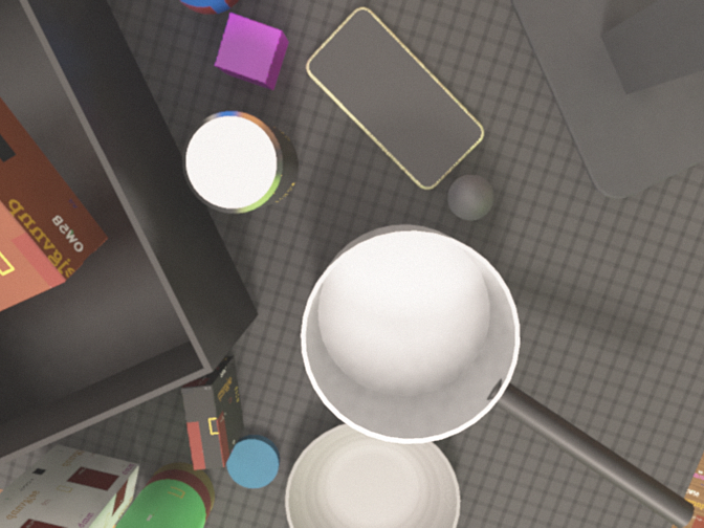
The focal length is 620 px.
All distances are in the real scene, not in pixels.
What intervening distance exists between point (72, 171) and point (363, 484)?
1.307 ft

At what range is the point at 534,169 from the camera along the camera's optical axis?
1.817 feet

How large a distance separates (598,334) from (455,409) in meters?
0.161

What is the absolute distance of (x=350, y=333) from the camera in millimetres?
576

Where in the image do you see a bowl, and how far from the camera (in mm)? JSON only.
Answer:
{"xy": [371, 484], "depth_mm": 597}

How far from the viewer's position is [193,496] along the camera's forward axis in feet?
1.844

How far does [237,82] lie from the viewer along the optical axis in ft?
1.807

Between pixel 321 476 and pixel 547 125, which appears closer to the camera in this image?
pixel 547 125

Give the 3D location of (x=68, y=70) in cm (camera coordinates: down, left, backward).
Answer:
(-12.3, 18.1, -39.7)

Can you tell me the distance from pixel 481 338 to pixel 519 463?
13.1cm

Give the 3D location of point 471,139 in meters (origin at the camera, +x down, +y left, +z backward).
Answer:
(-0.109, -0.106, -0.544)

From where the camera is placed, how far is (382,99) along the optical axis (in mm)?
541

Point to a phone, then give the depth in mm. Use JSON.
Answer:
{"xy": [394, 99], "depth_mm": 541}

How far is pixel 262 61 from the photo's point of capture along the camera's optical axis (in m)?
0.505

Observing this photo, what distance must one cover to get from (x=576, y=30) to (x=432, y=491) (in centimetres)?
43.7

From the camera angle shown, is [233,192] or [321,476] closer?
[233,192]

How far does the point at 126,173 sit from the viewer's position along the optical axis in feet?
1.363

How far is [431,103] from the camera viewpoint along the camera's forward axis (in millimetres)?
540

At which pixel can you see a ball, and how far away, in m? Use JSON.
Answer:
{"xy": [470, 197], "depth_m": 0.520}

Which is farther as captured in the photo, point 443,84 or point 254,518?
point 254,518

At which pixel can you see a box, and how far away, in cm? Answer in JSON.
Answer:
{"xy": [214, 415], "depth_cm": 50.8}
